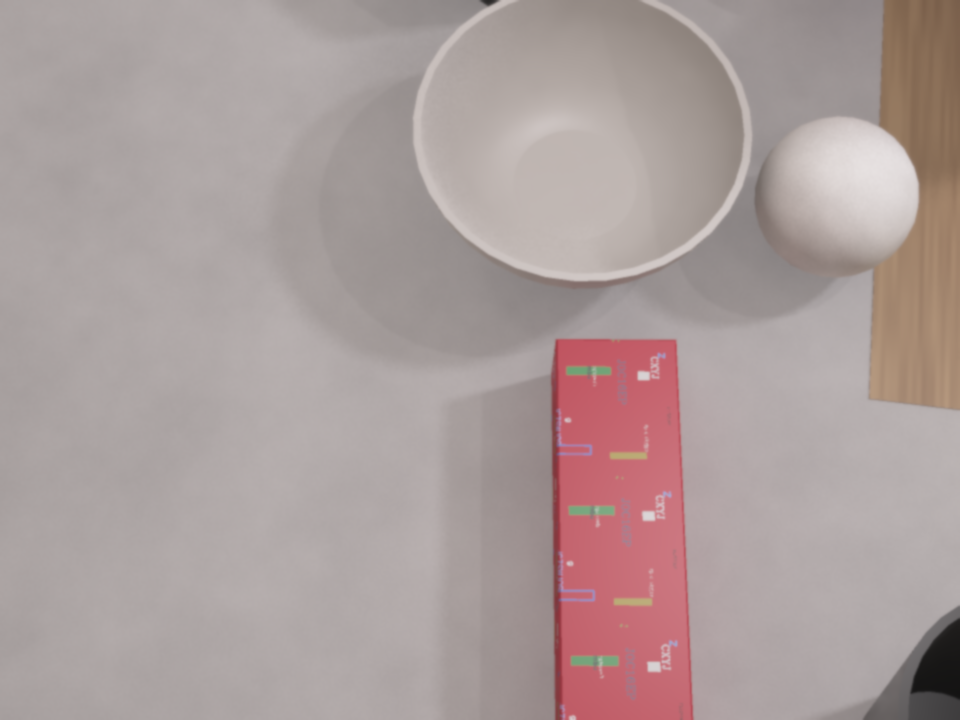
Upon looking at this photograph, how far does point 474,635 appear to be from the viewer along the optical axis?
0.547m

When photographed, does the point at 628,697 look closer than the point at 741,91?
Yes

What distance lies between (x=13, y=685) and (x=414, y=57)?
30.5 centimetres

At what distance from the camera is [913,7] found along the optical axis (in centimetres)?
64.6

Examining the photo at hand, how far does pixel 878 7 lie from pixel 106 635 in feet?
1.374

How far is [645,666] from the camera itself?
50.5 centimetres

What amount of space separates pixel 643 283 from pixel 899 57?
0.516 feet

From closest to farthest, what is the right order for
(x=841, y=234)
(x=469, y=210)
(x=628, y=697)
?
(x=628, y=697) → (x=841, y=234) → (x=469, y=210)

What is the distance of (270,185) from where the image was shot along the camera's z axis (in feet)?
2.017

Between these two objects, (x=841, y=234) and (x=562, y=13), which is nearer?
(x=841, y=234)

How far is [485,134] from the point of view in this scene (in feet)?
2.004

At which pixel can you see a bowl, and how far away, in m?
(582, 138), 0.618 m

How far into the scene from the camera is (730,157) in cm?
57.7

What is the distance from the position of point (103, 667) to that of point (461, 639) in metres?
0.133

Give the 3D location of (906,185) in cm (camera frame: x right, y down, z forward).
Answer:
(16.1, -6.6, 55.4)

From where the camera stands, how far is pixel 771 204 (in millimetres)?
564

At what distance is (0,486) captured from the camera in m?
0.568

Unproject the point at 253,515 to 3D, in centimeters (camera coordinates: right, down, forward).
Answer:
(-8.7, 6.0, 56.4)
